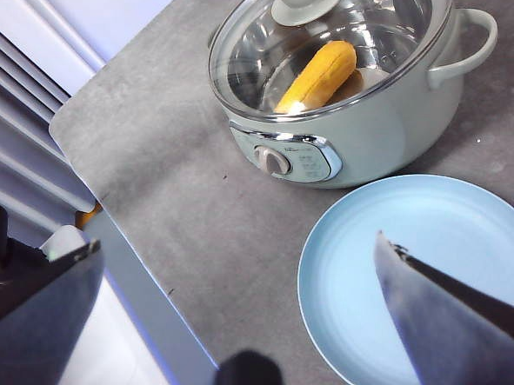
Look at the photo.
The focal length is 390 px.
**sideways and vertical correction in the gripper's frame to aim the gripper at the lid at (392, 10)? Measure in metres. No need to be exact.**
Right by 0.17 m / up by 0.08 m

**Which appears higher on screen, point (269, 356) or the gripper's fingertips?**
The gripper's fingertips

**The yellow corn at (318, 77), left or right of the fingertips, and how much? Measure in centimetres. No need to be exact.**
Right by 8 cm

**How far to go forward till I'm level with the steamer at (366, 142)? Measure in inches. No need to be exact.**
9 in

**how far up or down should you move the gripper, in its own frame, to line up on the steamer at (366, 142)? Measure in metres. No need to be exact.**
Down by 0.03 m

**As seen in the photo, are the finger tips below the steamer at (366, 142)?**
Yes

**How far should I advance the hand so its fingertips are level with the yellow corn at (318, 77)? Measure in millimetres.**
315 mm

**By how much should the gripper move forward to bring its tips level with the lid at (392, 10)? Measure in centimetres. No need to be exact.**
36 cm

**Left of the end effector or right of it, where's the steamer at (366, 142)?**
Right

